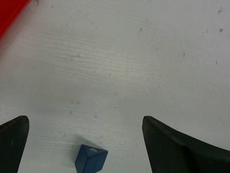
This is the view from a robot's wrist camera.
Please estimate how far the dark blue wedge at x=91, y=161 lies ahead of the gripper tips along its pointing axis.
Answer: 1.3 cm
